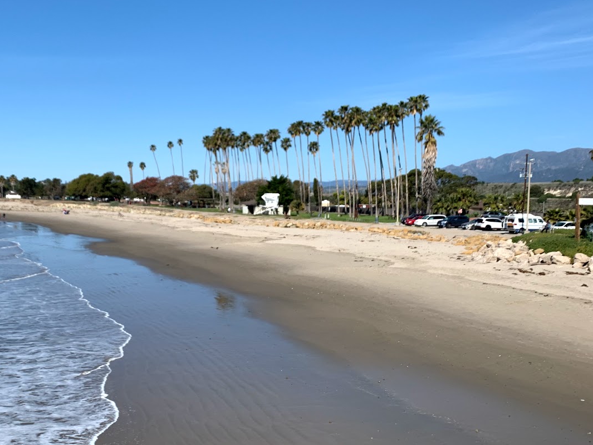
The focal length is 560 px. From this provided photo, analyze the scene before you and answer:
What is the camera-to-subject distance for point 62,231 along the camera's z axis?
49024 millimetres

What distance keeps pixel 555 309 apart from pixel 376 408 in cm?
792

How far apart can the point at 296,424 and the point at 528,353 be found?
5.45m

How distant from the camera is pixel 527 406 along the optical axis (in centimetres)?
807

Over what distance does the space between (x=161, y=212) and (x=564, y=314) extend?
2697 inches

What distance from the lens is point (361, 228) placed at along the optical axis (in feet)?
152

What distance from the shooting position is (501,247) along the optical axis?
24.7 meters

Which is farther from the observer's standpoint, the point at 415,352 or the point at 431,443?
the point at 415,352

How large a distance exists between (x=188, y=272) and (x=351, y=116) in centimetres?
4832

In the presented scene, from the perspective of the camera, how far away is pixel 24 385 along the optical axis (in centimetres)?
857

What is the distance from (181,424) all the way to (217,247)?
83.2ft

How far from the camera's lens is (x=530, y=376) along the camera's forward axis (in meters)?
9.34

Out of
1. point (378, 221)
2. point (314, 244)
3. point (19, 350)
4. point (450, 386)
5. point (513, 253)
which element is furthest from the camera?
point (378, 221)

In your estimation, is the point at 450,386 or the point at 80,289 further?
the point at 80,289

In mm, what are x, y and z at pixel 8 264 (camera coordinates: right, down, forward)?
(-12894, 1870, 24374)

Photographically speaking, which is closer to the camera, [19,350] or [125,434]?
[125,434]

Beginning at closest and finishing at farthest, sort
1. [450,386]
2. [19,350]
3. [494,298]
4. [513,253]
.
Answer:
[450,386] < [19,350] < [494,298] < [513,253]

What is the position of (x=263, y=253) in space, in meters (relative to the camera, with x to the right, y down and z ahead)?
(-1.70, 1.61, 28.68)

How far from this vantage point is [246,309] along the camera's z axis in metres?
15.0

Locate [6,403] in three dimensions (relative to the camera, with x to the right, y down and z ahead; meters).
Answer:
(-4.17, 2.61, 7.79)

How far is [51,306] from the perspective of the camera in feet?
49.4

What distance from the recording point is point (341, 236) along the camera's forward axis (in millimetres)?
36826

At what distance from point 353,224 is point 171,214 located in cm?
3227
